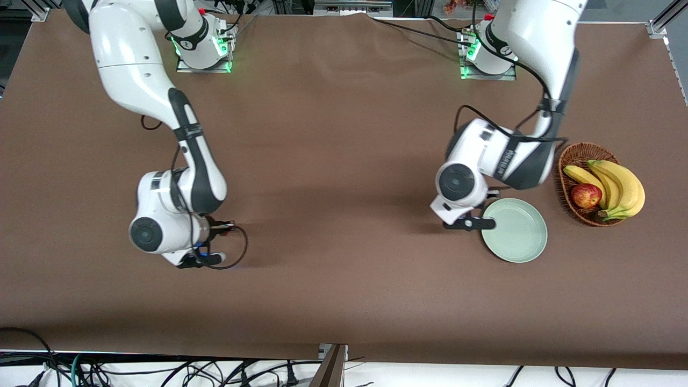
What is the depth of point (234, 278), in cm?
102.3
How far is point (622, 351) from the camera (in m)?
0.967
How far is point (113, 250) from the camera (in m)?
1.050
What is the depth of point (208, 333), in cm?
97.6
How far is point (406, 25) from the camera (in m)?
1.313
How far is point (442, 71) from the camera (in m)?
1.251
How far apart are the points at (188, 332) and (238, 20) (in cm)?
109.6
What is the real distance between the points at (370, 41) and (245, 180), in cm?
66.9
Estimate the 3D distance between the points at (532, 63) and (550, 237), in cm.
62.6
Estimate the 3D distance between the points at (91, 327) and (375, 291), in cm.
80.6
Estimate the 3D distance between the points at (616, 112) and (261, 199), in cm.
123.7
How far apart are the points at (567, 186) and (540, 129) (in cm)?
59.1
